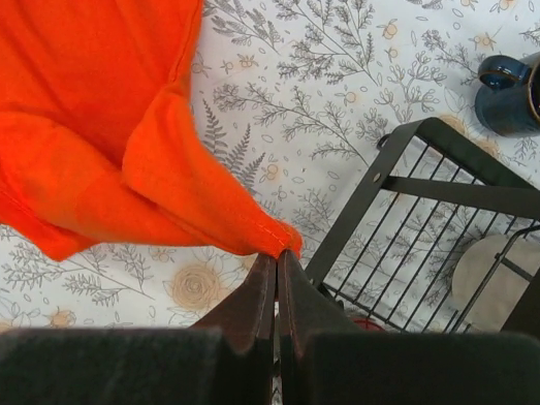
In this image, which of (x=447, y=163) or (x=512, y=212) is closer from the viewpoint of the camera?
(x=512, y=212)

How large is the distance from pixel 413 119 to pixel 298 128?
105mm

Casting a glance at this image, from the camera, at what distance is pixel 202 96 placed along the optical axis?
347mm

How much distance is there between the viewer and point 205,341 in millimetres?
34

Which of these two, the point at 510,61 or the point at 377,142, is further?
the point at 377,142

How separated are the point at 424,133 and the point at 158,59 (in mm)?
222

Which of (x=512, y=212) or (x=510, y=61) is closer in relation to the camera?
(x=512, y=212)

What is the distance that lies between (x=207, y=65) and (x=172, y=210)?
0.649 feet

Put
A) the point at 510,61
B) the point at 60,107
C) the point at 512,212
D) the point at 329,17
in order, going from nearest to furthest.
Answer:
1. the point at 512,212
2. the point at 510,61
3. the point at 60,107
4. the point at 329,17

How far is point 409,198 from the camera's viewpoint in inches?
14.35

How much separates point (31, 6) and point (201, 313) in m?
0.286

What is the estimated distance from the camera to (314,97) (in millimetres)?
354

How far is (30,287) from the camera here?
1.146 ft

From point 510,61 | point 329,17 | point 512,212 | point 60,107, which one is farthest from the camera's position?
point 329,17

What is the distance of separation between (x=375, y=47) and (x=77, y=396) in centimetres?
37.3

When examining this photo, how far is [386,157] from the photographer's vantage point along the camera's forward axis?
0.313 meters

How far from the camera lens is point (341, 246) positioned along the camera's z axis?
0.975ft

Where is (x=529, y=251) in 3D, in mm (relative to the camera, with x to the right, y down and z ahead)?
(192, 36, 291)

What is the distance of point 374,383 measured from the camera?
3.1 centimetres

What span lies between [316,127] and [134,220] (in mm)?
191

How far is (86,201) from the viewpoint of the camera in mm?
264

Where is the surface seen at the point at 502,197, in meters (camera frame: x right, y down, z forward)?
(0.097, -0.002, 0.165)

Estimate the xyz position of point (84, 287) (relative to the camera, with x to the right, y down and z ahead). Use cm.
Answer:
(-16.1, 7.4, 35.3)
